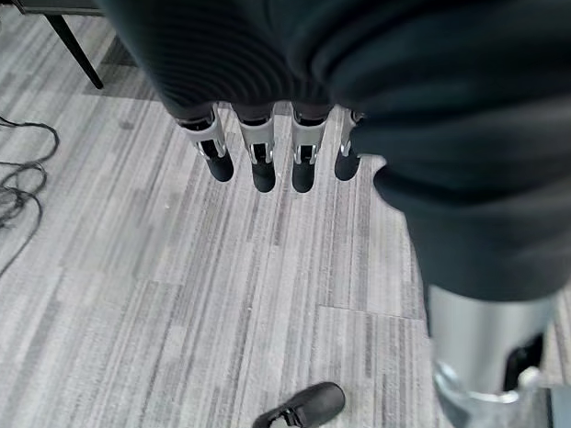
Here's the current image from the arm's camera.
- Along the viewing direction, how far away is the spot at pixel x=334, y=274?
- 0.644 meters
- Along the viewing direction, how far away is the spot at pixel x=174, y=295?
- 0.642 meters
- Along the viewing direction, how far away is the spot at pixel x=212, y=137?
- 0.145 meters
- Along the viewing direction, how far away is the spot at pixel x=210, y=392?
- 0.552 meters
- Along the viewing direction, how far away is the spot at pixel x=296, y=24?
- 0.055 meters
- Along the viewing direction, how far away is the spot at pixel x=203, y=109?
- 0.104 meters
